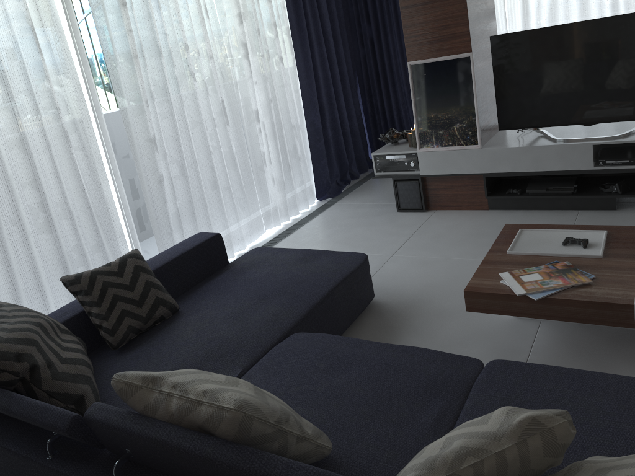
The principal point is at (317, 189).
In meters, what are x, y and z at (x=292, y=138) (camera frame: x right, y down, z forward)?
(-0.23, -0.46, 4.93)

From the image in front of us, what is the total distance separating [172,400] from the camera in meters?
1.40

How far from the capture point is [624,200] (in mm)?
3926

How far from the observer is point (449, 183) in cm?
432

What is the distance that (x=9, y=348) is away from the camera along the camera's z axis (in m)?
1.78

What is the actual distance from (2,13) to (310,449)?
8.67 feet

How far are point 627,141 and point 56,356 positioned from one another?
347 centimetres

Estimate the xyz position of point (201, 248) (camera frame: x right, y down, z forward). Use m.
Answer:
(-0.66, 0.34, 3.11)

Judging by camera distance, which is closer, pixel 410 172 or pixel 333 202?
pixel 410 172

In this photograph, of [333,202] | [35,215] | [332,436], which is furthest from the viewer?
[333,202]

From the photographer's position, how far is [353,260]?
3009 millimetres

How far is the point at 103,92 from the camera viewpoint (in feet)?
11.6

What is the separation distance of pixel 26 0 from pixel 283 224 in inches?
103

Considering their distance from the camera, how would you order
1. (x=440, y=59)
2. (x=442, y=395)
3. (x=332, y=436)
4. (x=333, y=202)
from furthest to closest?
(x=333, y=202), (x=440, y=59), (x=442, y=395), (x=332, y=436)

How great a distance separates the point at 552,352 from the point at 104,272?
2038 millimetres

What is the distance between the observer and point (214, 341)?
232 cm

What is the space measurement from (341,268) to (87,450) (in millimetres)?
1578

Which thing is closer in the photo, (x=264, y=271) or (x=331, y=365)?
(x=331, y=365)

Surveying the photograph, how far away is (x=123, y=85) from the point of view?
345 centimetres

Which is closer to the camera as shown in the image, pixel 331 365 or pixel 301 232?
pixel 331 365

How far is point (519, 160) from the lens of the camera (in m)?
3.94

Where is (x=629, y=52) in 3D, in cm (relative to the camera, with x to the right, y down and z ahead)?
(203, -89, 357)

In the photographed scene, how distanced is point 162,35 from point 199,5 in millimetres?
411
